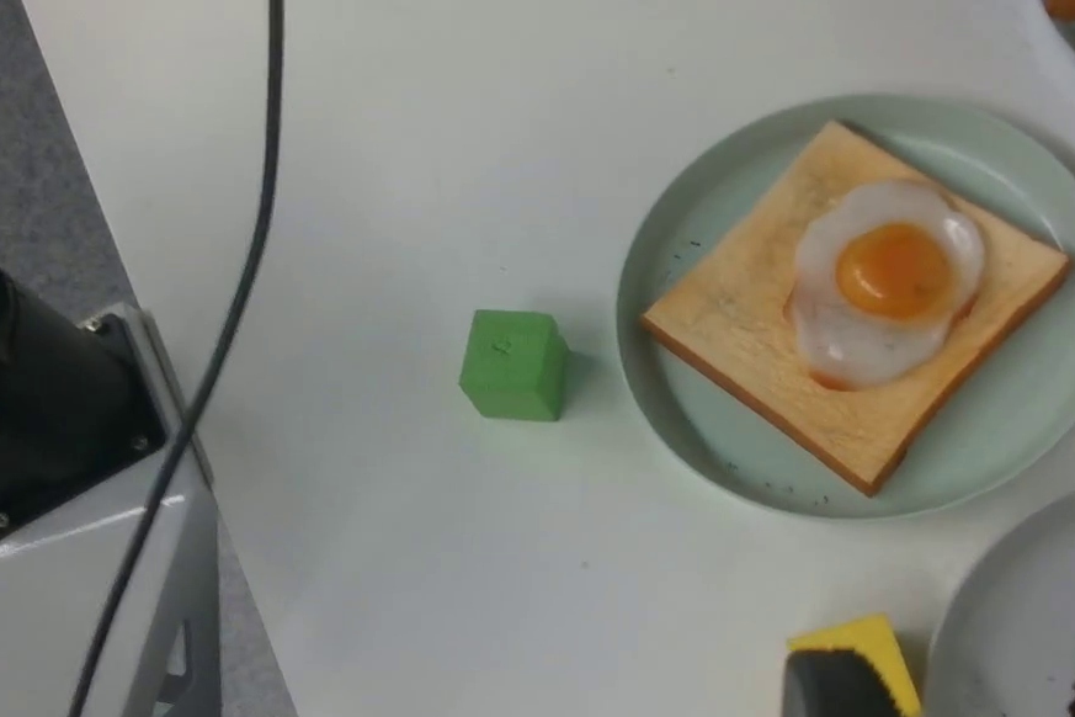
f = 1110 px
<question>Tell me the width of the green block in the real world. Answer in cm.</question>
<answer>4.5 cm.</answer>
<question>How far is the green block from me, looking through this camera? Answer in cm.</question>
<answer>44.9 cm.</answer>
